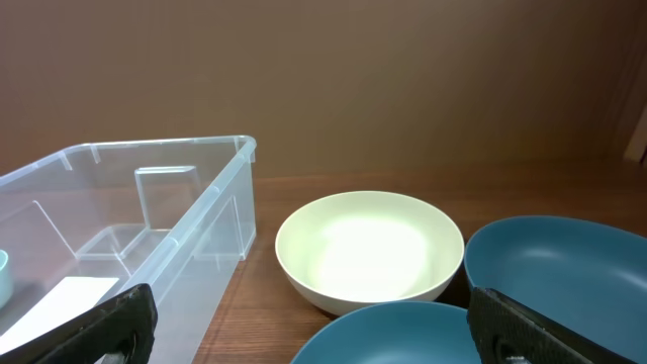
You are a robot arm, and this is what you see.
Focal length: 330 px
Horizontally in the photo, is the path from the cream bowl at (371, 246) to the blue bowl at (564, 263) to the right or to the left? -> right
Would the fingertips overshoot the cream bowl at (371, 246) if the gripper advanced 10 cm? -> no
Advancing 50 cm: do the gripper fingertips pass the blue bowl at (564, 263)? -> yes
